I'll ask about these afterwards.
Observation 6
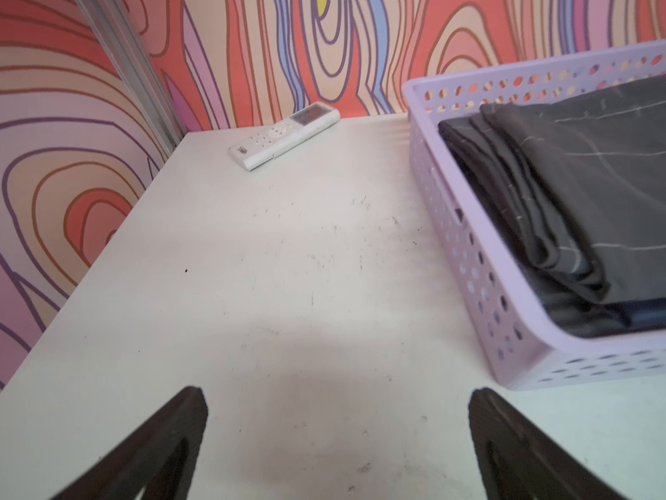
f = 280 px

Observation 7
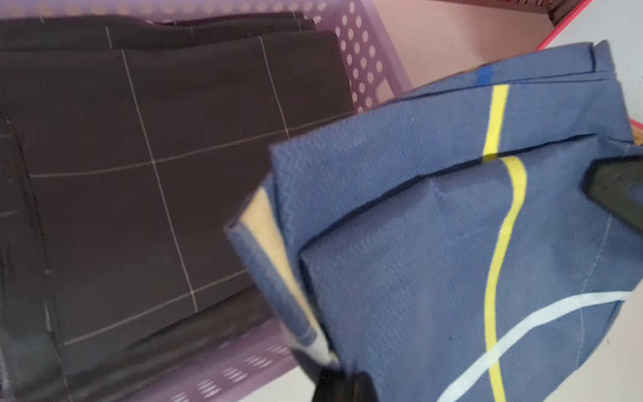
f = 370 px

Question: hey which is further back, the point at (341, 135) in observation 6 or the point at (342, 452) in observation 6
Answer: point at (341, 135) in observation 6

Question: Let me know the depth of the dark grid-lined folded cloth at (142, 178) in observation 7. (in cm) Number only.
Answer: 24.2

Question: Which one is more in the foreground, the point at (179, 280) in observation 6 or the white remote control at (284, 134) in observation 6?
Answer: point at (179, 280) in observation 6

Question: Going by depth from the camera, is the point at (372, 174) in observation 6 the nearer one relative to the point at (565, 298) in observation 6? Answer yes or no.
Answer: no

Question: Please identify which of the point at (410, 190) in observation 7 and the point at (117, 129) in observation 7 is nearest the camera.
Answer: point at (410, 190) in observation 7

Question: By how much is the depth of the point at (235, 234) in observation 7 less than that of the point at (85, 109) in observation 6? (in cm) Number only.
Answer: 24.9

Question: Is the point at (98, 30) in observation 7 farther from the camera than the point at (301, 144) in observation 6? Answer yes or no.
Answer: no

